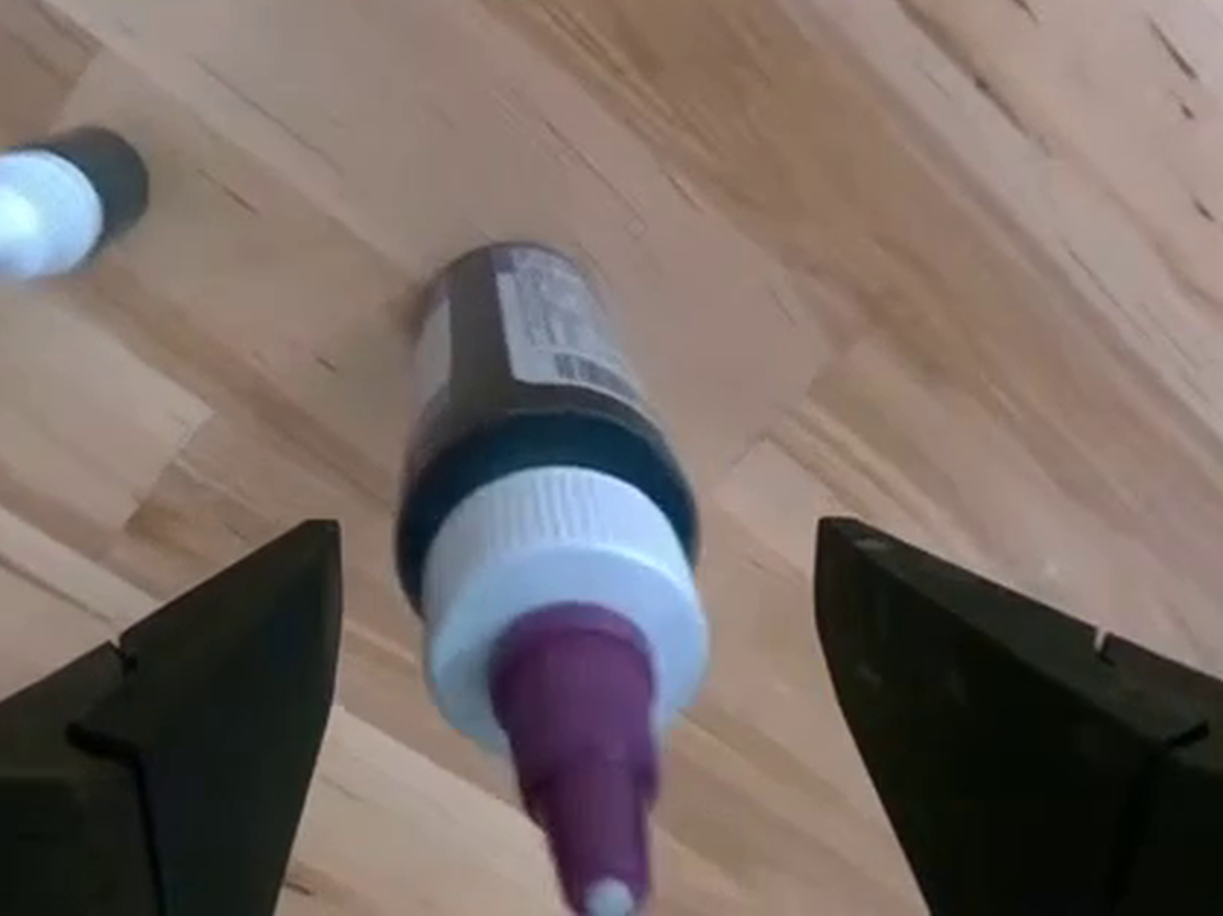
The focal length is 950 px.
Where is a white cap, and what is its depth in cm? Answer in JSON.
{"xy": [558, 538], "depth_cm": 8.5}
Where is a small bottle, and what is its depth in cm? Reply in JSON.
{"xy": [53, 196], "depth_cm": 12.9}
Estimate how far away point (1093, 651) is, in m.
0.070
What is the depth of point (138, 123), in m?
0.159
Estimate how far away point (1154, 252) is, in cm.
17.7
